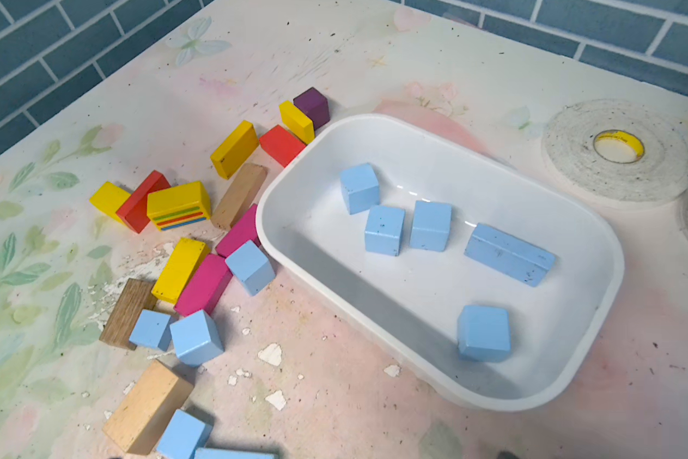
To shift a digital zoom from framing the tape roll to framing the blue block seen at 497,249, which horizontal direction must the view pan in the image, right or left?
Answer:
left
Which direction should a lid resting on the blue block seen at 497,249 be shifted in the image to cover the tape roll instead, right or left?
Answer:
right
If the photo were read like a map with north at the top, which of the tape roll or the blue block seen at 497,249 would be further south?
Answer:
the blue block
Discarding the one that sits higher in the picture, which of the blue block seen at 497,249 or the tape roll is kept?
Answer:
the blue block
